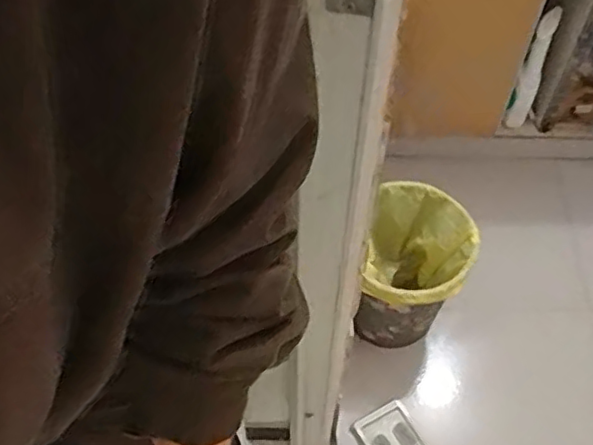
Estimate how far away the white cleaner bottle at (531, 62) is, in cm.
139.9
